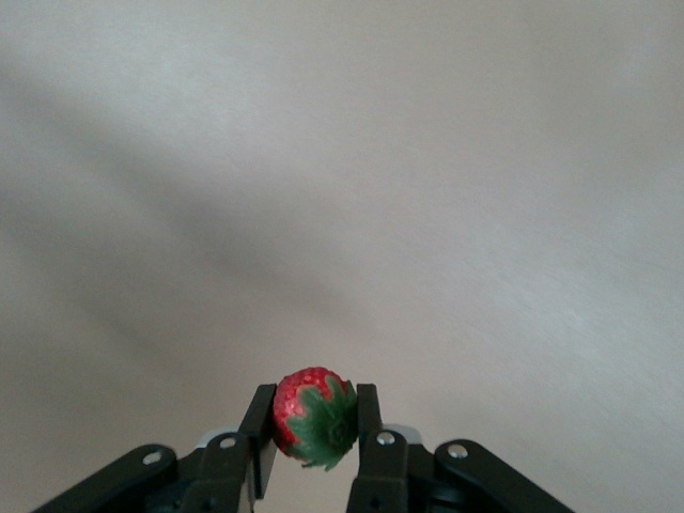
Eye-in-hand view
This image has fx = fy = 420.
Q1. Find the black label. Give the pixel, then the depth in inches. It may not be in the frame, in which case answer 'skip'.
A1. skip

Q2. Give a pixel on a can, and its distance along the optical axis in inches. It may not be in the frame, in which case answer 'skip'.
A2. skip

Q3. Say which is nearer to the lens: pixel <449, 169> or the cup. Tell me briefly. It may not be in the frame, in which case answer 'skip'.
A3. skip

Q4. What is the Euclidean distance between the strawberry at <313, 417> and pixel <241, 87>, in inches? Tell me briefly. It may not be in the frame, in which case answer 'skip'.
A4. The vector from the strawberry at <313, 417> to pixel <241, 87> has a length of 11.3 inches.

